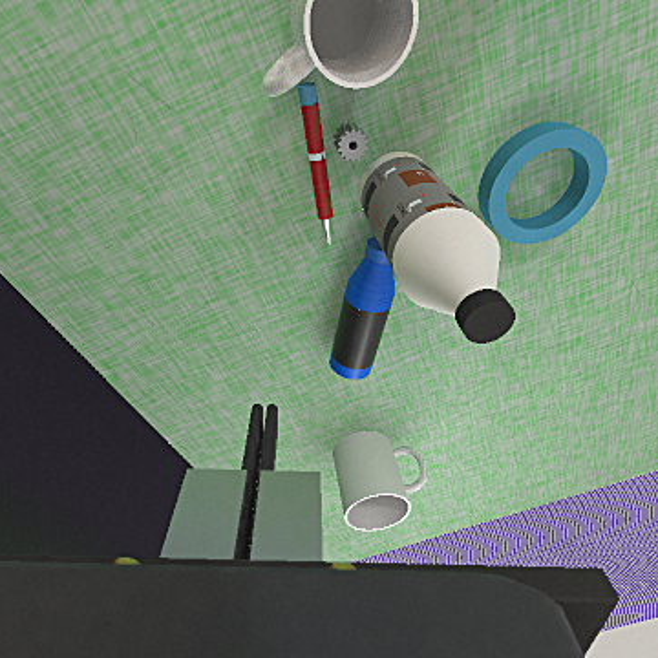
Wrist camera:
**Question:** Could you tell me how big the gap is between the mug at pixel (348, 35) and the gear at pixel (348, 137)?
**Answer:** Approx. 4 cm.

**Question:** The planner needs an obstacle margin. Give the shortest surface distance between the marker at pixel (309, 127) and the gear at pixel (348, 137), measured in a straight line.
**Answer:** Approx. 1 cm.

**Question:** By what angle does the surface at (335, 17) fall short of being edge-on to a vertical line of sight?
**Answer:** Approx. 90°.

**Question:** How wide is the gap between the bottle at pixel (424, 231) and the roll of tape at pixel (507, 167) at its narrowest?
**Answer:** Approx. 5 cm.

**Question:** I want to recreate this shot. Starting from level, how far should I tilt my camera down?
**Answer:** Approx. 51°.

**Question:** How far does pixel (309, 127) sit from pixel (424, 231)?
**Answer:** Approx. 14 cm.

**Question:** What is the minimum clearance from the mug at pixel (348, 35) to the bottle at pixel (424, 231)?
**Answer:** Approx. 8 cm.

